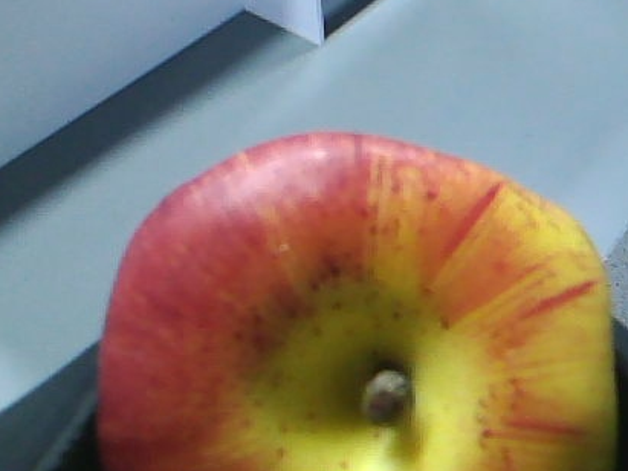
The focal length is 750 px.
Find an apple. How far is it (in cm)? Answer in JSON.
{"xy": [349, 364], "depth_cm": 7.4}
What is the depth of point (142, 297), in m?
0.091
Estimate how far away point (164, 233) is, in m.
0.103
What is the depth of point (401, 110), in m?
1.819
